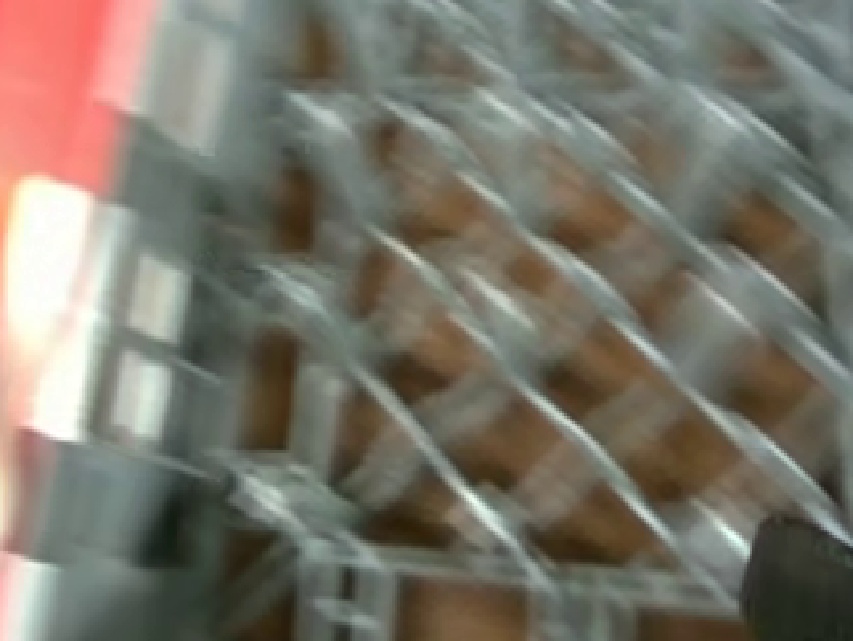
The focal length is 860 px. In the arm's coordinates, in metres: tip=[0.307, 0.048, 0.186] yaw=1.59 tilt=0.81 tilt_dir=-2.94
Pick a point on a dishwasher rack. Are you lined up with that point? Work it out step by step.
Dishwasher rack: at (626, 30)
Spot straight below the gripper: (452, 568)
Offset right in the image ≈ 0.073 m
Offset up in the image ≈ 0.189 m
Image right, in the arm's axes = (cos(yaw), sin(yaw)) = (cos(1.59), sin(1.59)) = (-0.019, 1.000)
Image up, in the arm's axes = (-sin(yaw), cos(yaw)) = (-1.000, -0.019)
Move = offset right · image right + offset up · image up = 0.073 · (-0.019, 1.000) + 0.189 · (-1.000, -0.019) = (-0.190, 0.069) m
Target = tip + move = (0.307, 0.048) + (-0.190, 0.069) = (0.117, 0.117) m
Distance to move = √((-0.190)² + 0.069²) = 0.202 m
Lined up (within 0.02 m)? 0.202 ≥ 0.02, so no
